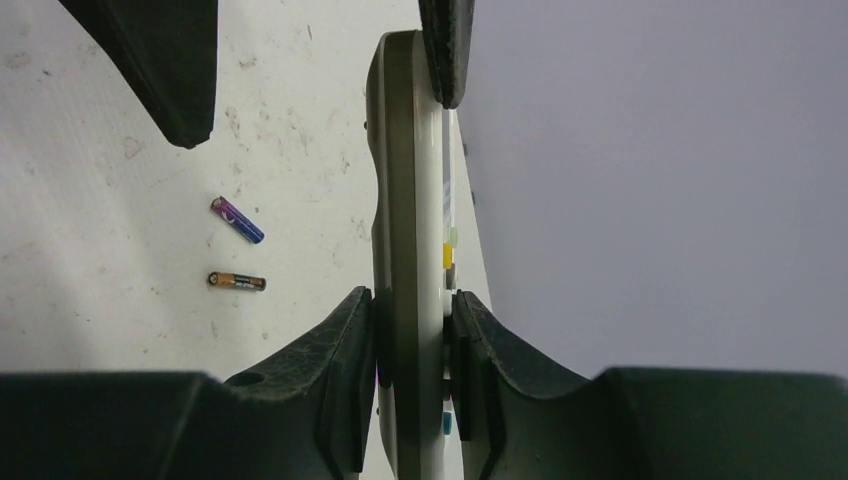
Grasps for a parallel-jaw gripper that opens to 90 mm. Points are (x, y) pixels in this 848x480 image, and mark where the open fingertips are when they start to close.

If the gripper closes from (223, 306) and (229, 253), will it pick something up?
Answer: Yes

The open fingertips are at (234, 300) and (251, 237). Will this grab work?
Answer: No

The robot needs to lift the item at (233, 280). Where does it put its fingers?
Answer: [[233, 302], [238, 259]]

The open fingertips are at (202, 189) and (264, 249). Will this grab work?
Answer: Yes

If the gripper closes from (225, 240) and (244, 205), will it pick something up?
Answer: Yes

